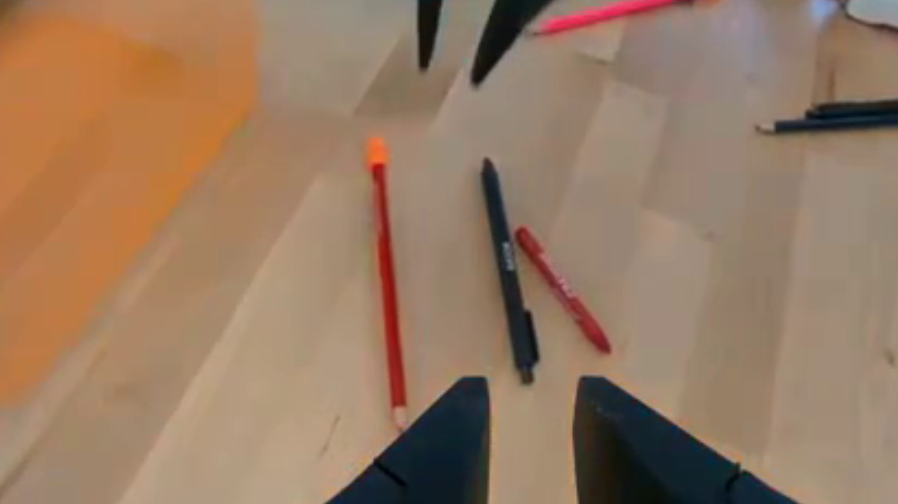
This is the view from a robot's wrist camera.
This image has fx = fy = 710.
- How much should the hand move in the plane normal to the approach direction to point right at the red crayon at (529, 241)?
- 2.3 cm to the right; 5.5 cm down
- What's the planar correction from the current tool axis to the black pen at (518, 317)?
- 1.5 cm to the right; 8.6 cm down
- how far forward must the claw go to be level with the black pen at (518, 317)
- 25.5 cm
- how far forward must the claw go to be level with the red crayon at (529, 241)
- 29.6 cm
